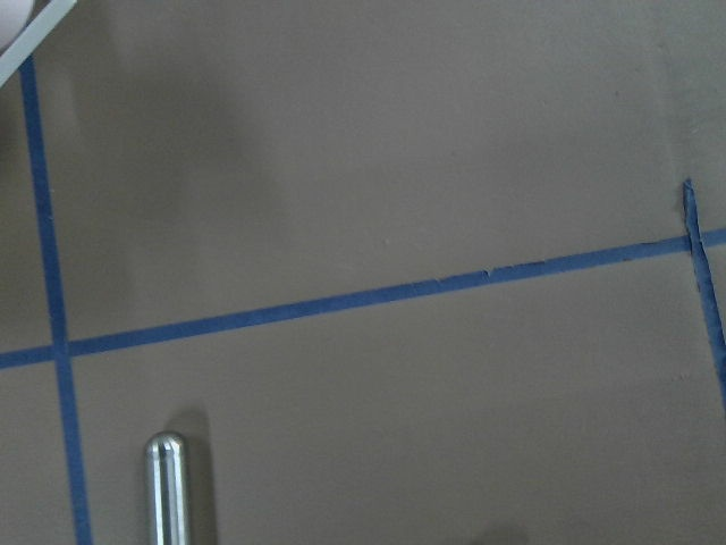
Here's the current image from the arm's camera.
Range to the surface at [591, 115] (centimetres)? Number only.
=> 33.9
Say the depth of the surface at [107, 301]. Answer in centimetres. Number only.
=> 32.5
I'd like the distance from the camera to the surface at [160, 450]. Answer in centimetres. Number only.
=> 30.4
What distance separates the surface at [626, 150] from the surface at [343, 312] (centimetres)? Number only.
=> 20.9
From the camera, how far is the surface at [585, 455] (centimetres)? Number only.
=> 32.4
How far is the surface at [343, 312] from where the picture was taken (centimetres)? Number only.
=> 32.7
